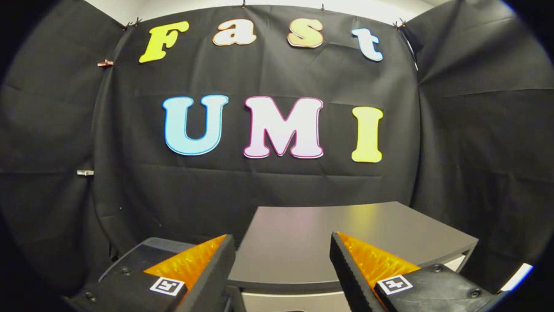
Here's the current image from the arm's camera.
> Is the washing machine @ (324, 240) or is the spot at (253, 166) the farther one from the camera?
The spot at (253, 166) is more distant.
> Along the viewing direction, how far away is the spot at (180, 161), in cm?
Roughly 85.6 centimeters.
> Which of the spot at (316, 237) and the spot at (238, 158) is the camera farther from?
The farther one is the spot at (238, 158).
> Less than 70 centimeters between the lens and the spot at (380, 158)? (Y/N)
N
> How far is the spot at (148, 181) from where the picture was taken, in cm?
Estimated at 83.8 centimeters.
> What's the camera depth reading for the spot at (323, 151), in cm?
About 90.2 centimeters.
